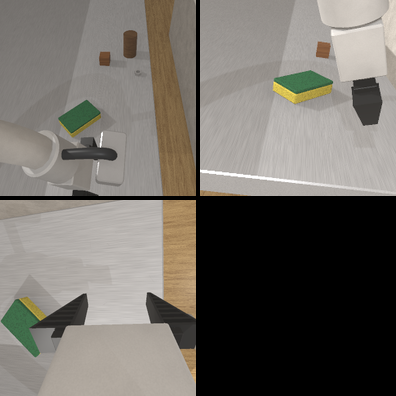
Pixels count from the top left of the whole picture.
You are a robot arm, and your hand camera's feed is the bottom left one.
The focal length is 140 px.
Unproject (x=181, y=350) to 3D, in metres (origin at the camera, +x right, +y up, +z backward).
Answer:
(0.599, -0.369, -0.934)

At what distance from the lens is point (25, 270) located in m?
0.280

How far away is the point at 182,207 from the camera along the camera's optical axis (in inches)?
29.00

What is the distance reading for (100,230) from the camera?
0.212 meters

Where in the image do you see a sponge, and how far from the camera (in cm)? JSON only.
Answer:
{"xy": [22, 320], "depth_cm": 27.5}

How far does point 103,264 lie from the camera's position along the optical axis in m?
0.222

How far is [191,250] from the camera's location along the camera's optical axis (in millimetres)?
770

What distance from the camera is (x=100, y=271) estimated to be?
8.94 inches

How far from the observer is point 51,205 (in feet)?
2.979

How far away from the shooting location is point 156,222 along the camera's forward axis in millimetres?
180
